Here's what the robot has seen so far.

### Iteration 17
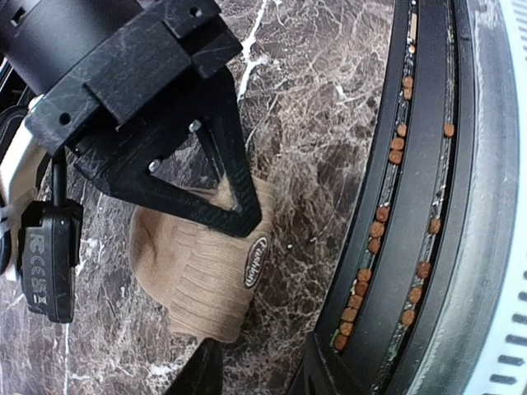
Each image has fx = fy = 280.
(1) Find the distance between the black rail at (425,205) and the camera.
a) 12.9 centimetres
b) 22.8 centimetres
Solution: a
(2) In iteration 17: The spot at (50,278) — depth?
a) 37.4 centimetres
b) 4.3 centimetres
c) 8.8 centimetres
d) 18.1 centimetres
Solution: c
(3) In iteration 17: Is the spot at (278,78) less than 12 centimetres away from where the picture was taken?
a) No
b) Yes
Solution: a

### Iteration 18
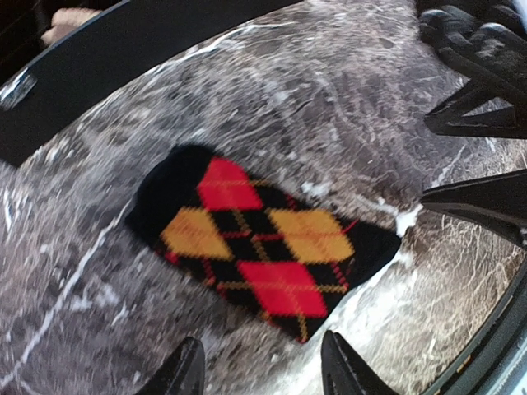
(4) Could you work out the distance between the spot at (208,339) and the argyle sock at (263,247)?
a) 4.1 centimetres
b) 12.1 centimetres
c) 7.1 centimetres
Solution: c
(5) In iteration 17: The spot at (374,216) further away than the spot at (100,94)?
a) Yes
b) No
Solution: a

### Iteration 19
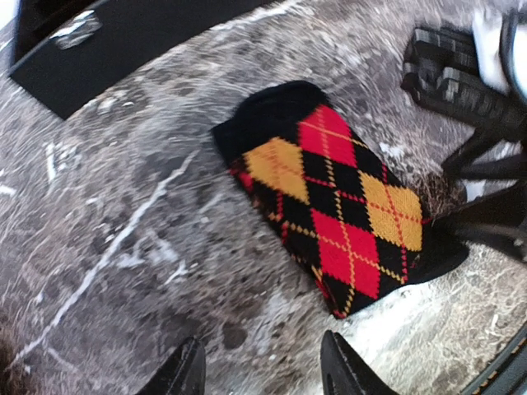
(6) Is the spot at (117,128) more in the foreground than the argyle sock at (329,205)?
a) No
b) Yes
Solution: a
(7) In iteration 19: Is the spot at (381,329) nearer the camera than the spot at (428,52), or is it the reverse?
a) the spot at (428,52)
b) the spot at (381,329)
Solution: a
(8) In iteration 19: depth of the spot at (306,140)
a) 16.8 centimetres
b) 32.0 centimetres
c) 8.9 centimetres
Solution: a
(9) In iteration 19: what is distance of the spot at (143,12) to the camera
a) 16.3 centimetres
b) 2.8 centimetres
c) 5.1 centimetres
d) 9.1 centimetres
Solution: a
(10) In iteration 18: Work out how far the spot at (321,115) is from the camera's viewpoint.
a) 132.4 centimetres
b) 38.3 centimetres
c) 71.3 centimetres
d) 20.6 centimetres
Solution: d
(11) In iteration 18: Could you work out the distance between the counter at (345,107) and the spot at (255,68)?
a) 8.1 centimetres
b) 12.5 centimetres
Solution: a
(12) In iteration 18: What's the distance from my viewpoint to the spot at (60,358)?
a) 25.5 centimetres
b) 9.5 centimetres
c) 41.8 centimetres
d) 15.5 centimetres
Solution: d
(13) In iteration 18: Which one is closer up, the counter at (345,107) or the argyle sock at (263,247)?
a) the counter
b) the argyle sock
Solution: b
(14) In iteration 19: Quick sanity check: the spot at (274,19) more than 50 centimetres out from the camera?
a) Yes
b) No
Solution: b
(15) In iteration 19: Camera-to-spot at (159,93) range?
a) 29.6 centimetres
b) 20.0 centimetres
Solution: b
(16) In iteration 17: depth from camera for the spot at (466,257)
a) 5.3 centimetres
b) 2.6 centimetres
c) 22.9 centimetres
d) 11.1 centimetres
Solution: d
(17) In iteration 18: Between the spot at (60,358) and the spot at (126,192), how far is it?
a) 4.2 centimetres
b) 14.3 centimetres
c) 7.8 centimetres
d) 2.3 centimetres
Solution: b
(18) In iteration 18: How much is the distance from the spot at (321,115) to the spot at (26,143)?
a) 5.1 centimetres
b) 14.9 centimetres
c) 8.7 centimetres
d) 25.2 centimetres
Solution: d
